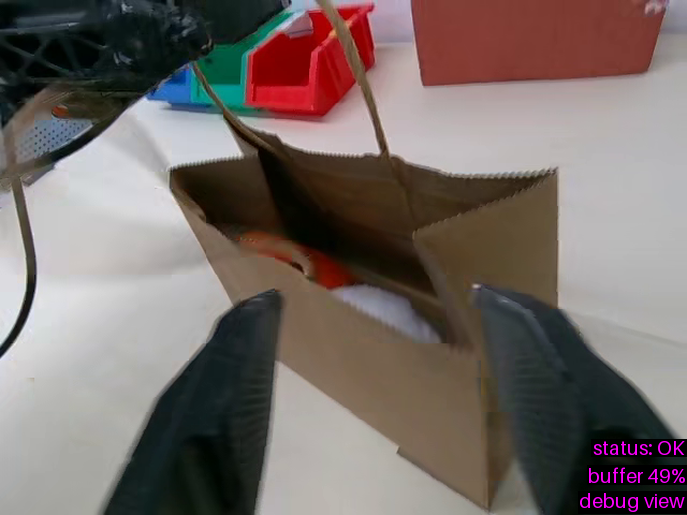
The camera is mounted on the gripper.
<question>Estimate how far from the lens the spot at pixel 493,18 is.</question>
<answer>17.3 inches</answer>
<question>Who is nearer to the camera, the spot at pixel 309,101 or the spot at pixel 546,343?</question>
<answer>the spot at pixel 546,343</answer>
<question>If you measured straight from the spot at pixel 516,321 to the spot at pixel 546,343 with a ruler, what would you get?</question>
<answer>0.3 inches</answer>
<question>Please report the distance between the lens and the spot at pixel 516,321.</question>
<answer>3.1 inches</answer>
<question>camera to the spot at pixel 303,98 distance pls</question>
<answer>20.2 inches</answer>
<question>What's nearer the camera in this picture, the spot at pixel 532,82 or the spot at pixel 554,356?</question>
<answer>the spot at pixel 554,356</answer>
